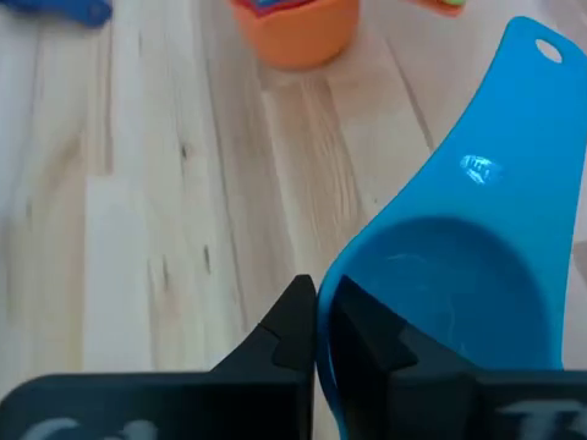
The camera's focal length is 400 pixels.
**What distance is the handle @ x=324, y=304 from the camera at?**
About 8.9 cm

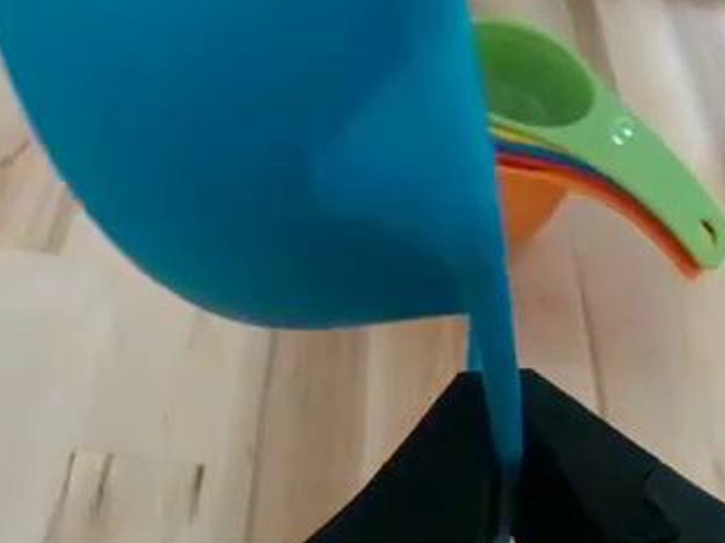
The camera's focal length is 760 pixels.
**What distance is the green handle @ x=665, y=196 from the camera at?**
About 26.6 cm

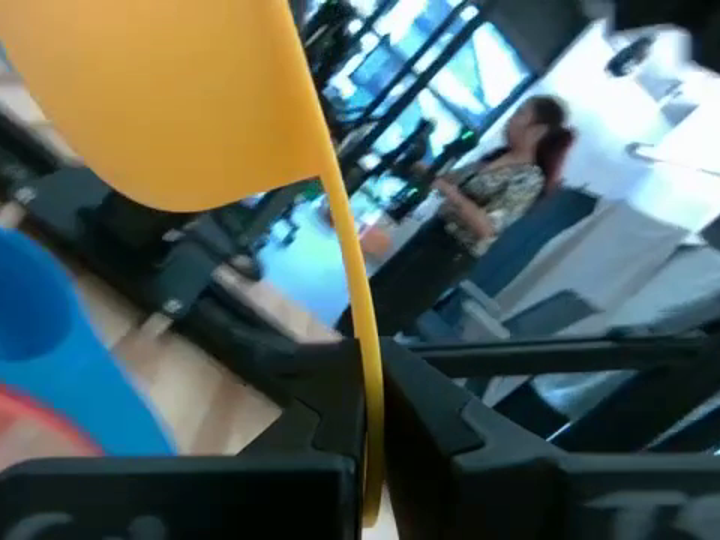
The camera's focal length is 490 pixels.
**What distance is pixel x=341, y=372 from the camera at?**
About 8.5 cm

